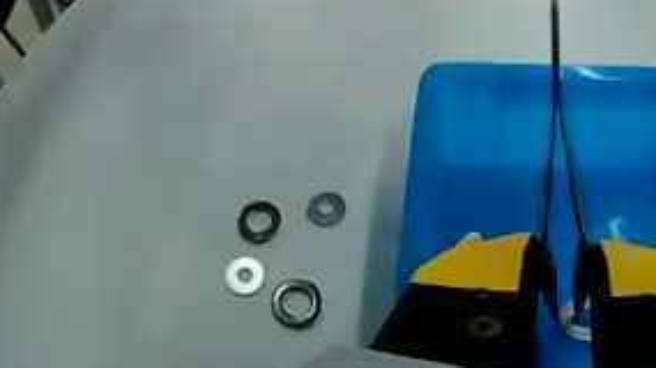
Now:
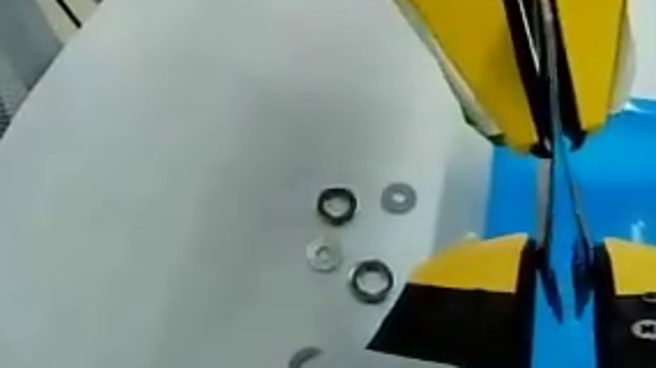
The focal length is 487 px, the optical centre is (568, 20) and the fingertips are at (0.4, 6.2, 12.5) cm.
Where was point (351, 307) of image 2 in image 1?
[275, 331]
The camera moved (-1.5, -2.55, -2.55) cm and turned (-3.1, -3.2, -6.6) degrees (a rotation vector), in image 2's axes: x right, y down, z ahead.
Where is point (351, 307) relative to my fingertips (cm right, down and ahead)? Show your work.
In image 1: (275, 331)
Lens distortion: too large to triangulate
Depth by eye ≈ 15.1 cm
Right of the camera ≈ -8.4 cm
Down from the camera ≈ 11.1 cm
From the fingertips = (right, down, depth) − fingertips = (-8.4, 11.1, 15.1) − (0.4, 6.2, 12.5) = (-8.8, 4.9, 2.6) cm
Between the fingers? no
